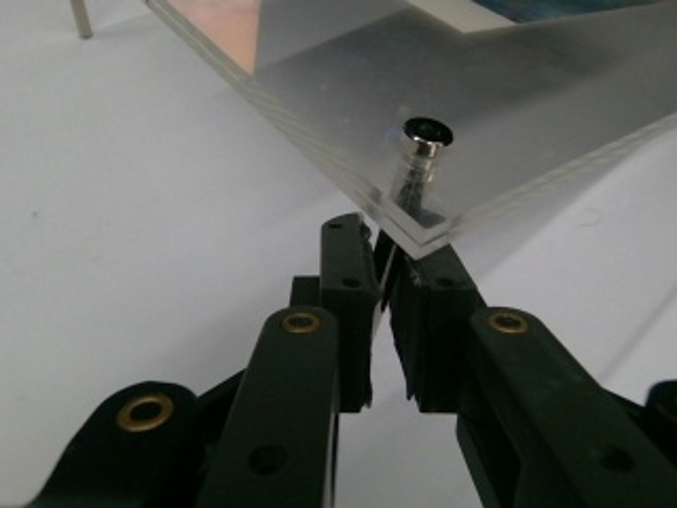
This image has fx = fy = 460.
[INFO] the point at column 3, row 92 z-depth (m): 0.203
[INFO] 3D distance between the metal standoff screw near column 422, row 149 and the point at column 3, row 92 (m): 0.205
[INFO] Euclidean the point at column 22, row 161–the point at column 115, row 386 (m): 0.106
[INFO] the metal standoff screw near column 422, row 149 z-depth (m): 0.090
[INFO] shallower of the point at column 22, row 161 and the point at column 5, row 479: point at column 5, row 479
